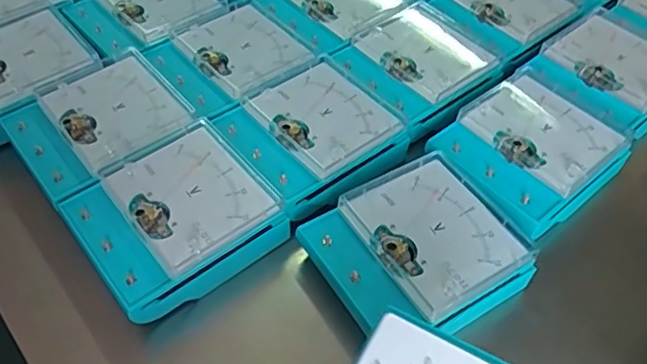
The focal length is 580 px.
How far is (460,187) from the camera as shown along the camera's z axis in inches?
15.23

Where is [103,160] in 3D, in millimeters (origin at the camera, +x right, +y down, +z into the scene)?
(-149, -14, 394)

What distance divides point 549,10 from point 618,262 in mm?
232

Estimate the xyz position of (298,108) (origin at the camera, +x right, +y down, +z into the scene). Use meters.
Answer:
(-0.018, -0.054, 0.432)

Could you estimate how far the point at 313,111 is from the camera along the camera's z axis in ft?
1.413

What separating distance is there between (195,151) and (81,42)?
16.1 centimetres

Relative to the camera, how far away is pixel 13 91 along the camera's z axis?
0.437 meters

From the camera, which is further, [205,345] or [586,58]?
[586,58]

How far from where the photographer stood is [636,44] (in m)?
0.485

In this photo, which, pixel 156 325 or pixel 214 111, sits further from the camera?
pixel 214 111

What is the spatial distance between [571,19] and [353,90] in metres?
0.208

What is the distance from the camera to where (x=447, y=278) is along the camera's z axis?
342 mm

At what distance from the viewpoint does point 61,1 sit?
20.23 inches

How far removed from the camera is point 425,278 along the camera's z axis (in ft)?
1.127

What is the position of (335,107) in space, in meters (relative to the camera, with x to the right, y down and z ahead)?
(0.009, -0.056, 0.435)

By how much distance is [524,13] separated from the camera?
1.691ft

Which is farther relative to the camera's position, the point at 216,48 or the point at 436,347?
the point at 216,48

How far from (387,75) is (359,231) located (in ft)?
0.511

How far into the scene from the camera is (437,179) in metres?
0.390

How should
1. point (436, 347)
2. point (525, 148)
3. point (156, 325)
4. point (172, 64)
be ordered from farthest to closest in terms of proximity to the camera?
point (172, 64) > point (525, 148) > point (156, 325) > point (436, 347)

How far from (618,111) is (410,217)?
198mm

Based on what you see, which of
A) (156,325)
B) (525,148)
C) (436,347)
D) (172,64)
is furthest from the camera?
(172,64)

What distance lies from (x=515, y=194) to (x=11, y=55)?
0.403 metres
